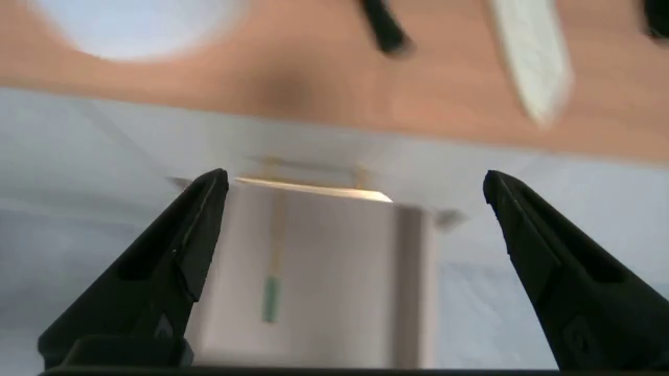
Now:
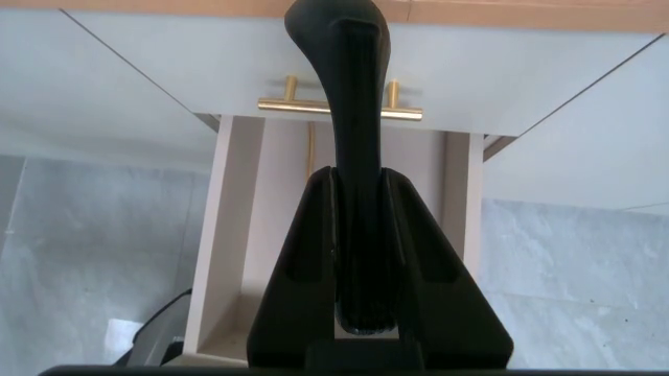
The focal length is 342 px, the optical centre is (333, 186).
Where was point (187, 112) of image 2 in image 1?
[162, 176]
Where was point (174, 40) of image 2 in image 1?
[168, 121]
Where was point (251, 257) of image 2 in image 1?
[211, 321]
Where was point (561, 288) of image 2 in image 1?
[510, 350]
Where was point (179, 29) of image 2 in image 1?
[175, 114]
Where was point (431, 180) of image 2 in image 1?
[390, 245]
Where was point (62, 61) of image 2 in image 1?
[48, 127]
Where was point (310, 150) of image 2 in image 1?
[277, 214]
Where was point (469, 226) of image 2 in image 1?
[426, 292]
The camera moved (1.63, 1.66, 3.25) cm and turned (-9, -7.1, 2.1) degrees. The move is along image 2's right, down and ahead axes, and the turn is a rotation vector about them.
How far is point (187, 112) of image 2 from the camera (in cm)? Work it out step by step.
In image 1: (162, 176)
Lens distortion: small
With the camera's turn undone = (162, 176) rotated by (9, 7.1, -2.1) degrees = (209, 129)
Disparity in x = 209 - 187 = 22 px
Pixels from centre = 209 - 333 = -124 px
Depth = (focal length × move right - pixels from centre × move ahead) / disparity = (342 × 1.63 - (-124) × 3.25) / 22 = (557.46 - (-403)) / 22 = 960.46 / 22 = 43.7 cm
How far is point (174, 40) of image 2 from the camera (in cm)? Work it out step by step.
In image 1: (168, 121)
Lens distortion: small
With the camera's turn undone = (168, 121) rotated by (9, 7.1, -2.1) degrees = (209, 73)
Disparity in x = 209 - 174 = 35 px
Pixels from centre = 209 - 333 = -124 px
Depth = (focal length × move right - pixels from centre × move ahead) / disparity = (342 × 1.63 - (-124) × 3.25) / 35 = (557.46 - (-403)) / 35 = 960.46 / 35 = 27.4 cm
